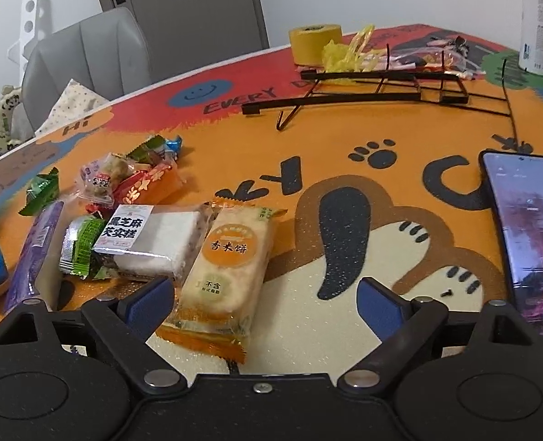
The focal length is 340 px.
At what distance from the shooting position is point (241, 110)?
1.174 ft

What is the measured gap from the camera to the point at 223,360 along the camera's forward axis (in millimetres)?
165

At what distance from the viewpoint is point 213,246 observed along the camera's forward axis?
7.50 inches

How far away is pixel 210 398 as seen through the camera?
2.12 inches

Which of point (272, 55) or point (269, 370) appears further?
point (272, 55)

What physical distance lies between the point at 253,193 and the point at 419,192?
126 mm

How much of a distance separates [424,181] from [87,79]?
3.575 feet

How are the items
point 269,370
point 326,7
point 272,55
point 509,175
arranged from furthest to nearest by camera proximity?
point 326,7 > point 272,55 > point 509,175 > point 269,370

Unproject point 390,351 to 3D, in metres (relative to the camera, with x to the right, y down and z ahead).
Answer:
(0.026, 0.029, 0.067)

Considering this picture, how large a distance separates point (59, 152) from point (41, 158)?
37mm

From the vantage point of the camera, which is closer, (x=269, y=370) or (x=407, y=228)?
(x=269, y=370)

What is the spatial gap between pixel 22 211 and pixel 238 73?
1.213ft

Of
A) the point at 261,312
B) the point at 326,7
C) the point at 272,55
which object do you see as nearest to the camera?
the point at 261,312

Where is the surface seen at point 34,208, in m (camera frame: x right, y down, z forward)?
(-0.232, -0.008, 0.277)

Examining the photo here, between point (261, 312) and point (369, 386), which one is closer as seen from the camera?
point (369, 386)

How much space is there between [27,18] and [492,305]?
209.5cm

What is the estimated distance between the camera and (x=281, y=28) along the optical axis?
5.279 ft

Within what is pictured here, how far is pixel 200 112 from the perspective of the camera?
1.312 ft

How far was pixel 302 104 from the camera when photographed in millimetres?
356

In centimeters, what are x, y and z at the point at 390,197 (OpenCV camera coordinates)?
(8.5, -1.6, 23.3)

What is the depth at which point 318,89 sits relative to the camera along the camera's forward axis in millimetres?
389

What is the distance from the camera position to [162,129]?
1.269 ft

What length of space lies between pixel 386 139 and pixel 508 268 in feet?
0.544
